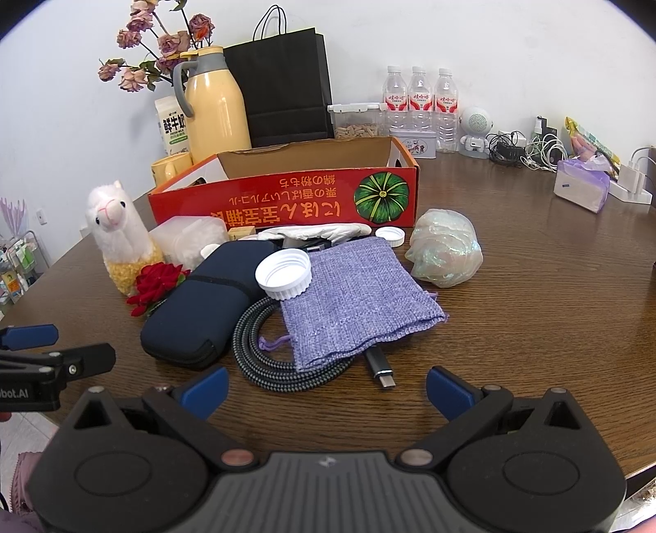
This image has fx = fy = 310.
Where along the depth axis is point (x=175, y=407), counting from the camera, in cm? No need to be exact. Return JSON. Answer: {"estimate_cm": 7}
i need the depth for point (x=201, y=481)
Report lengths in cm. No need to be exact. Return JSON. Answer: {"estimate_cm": 5}
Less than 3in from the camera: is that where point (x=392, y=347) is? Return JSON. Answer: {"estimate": false}
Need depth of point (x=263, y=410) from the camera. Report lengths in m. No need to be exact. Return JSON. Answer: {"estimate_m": 0.17}
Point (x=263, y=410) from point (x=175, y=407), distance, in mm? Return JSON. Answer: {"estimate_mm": 104}
